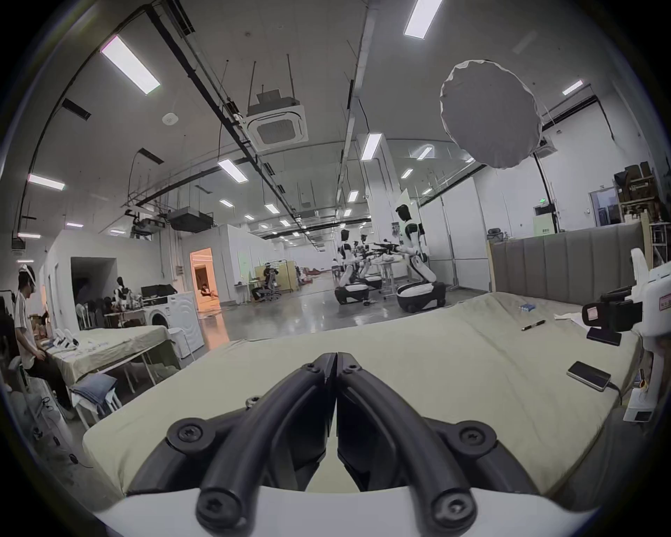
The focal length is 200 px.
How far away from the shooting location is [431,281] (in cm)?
269.8

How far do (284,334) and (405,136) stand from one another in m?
7.671

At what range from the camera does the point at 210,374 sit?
0.693 m

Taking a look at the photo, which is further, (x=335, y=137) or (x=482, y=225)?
(x=335, y=137)

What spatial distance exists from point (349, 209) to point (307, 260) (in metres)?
2.933

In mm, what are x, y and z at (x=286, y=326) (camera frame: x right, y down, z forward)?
(-858, 984, 3292)

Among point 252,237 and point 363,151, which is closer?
point 363,151

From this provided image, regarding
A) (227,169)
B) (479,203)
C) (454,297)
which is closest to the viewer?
(479,203)

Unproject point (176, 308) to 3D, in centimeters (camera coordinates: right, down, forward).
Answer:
(-204.3, 49.3, 198.2)

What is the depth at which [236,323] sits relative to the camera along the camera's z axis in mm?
3970

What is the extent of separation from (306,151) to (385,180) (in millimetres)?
3086

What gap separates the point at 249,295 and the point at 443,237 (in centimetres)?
667.1

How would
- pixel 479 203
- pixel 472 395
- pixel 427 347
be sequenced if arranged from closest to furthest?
pixel 472 395
pixel 427 347
pixel 479 203

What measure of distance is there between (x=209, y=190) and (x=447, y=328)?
979.6cm

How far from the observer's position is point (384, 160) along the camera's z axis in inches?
243.07

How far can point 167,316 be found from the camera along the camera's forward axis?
183.3cm

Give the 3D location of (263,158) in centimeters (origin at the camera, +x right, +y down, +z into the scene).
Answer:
(-270.7, -415.4, 636.8)

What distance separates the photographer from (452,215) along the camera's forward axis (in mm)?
3051

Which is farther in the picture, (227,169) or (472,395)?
(227,169)

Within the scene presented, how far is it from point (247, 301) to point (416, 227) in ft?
21.435

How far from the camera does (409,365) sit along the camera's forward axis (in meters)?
0.599

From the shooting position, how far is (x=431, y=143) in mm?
6574

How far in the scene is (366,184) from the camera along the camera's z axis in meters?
6.416
